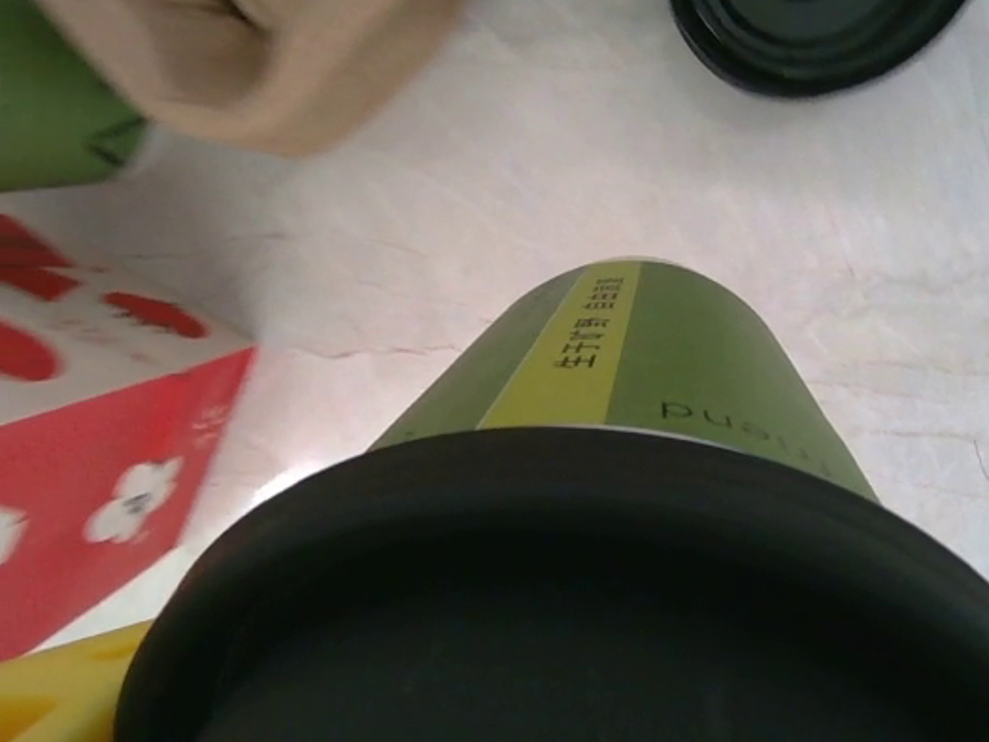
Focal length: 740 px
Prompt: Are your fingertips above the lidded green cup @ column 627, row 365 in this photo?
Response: No.

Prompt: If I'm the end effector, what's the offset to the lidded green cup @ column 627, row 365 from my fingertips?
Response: Approximately 0.2 inches right, 1.4 inches up and 0.4 inches forward.

